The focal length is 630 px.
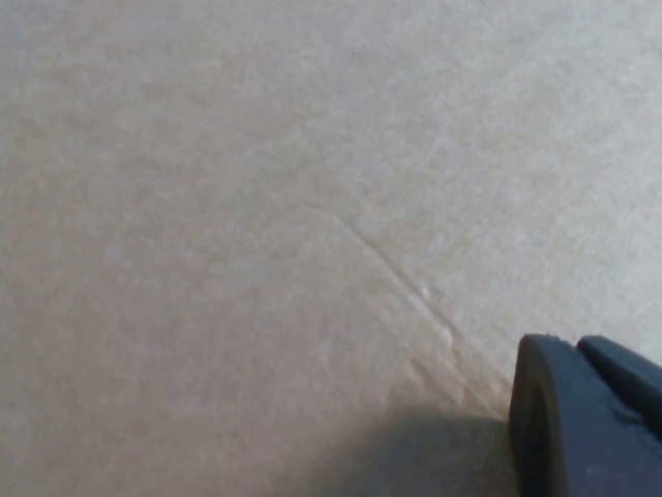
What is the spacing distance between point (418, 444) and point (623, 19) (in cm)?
17.2

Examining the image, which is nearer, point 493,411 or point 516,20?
point 493,411

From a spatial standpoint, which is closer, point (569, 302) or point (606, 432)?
point (606, 432)

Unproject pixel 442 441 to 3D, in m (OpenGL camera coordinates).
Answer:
(0.023, -0.040, -0.134)

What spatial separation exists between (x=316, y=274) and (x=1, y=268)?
0.07m

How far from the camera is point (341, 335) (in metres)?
0.14

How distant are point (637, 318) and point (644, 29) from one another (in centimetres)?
11.9

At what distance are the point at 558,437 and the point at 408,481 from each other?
5.7 cm

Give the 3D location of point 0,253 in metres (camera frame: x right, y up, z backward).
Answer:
(-0.077, 0.000, -0.147)

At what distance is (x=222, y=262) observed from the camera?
0.15m

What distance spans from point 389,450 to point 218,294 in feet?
0.17

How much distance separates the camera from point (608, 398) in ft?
0.29

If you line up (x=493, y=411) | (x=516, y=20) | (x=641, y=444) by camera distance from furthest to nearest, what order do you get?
(x=516, y=20) → (x=493, y=411) → (x=641, y=444)

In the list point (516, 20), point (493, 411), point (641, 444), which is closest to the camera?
point (641, 444)

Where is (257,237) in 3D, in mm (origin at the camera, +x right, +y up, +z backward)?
(-19, 4, -155)

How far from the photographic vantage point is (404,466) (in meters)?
0.13

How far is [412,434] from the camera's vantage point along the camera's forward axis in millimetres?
134

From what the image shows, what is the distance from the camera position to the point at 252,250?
0.15 metres

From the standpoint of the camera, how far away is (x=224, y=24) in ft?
0.64

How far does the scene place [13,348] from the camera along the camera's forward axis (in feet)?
0.45

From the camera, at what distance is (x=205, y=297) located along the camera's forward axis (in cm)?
14.6

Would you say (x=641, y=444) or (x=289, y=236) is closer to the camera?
(x=641, y=444)
